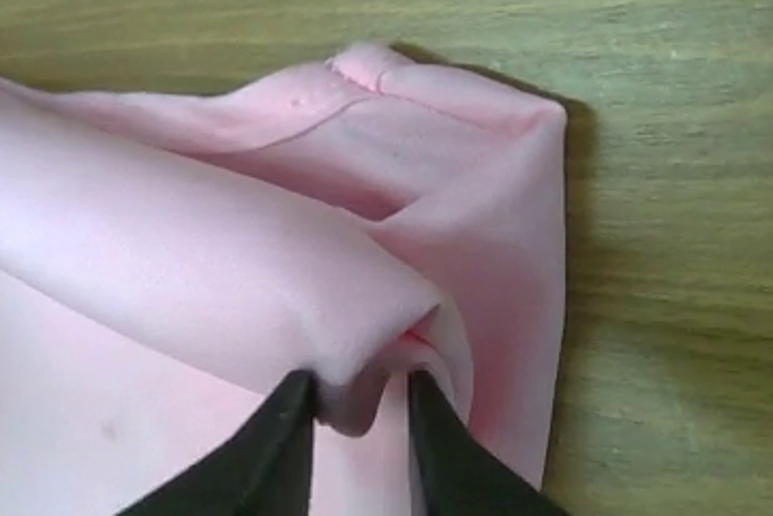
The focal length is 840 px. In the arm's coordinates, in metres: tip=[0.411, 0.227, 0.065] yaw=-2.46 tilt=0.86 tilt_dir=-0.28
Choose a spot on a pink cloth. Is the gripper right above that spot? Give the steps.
Pink cloth: pixel (73, 281)
Where the gripper would land: (356, 391)
Offset right in the image ≈ -0.074 m
Offset up in the image ≈ 0.011 m
Image right, in the arm's axes = (cos(yaw), sin(yaw)) = (cos(-2.46), sin(-2.46)) = (-0.777, -0.630)
Image up, in the arm's axes = (-sin(yaw), cos(yaw)) = (0.630, -0.777)
Move = offset right × image right + offset up × image up = -0.074 × (-0.777, -0.630) + 0.011 × (0.630, -0.777) = (0.064, 0.038) m
Target = tip + move = (0.411, 0.227) + (0.064, 0.038) = (0.475, 0.265) m
Distance to move = √(0.064² + 0.038²) = 0.074 m
Lined up (within 0.02 m)? 0.074 ≥ 0.02, so no
